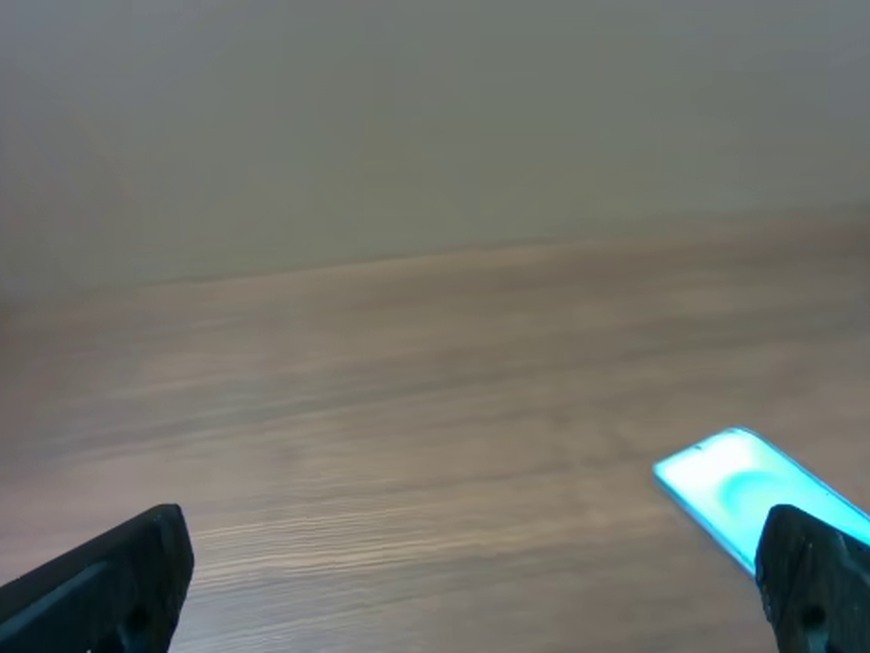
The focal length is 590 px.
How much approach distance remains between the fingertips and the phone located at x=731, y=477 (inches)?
Around 6.9 inches forward.
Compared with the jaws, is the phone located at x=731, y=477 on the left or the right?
Should be right.
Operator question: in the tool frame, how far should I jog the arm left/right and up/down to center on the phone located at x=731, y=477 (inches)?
Move the gripper 5.3 inches right and 5.4 inches down.
